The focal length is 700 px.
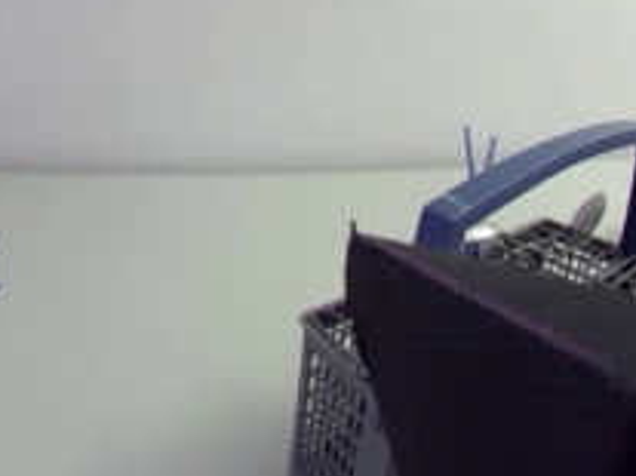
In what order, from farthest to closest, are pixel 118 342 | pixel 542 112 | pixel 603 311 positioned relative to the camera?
pixel 542 112
pixel 118 342
pixel 603 311

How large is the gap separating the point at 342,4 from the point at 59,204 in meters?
0.38

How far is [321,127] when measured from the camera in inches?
32.31

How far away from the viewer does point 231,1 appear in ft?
2.38

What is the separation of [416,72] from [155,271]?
1.337 feet

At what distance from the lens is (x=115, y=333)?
20.26 inches

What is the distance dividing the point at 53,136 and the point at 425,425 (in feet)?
2.46

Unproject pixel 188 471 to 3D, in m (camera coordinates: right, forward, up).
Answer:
(-0.071, 0.401, -0.144)

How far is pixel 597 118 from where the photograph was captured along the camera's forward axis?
0.92 metres

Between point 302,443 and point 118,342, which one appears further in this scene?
point 118,342

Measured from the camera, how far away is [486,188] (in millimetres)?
279

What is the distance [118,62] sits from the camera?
72.7 centimetres

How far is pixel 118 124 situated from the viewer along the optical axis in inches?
29.95

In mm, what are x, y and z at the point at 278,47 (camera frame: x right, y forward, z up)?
(-43, 762, 213)

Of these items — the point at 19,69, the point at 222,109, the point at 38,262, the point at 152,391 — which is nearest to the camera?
the point at 152,391

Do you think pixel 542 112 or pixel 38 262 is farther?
pixel 542 112

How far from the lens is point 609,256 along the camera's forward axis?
16.41 inches

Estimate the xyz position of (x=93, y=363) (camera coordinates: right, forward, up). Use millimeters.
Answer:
(-155, 478, -95)

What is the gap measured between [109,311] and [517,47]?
1.943ft

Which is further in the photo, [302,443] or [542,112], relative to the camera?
[542,112]

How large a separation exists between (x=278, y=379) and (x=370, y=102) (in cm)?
43.1

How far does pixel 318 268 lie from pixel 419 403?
0.55 m

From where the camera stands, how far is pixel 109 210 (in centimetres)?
69.6
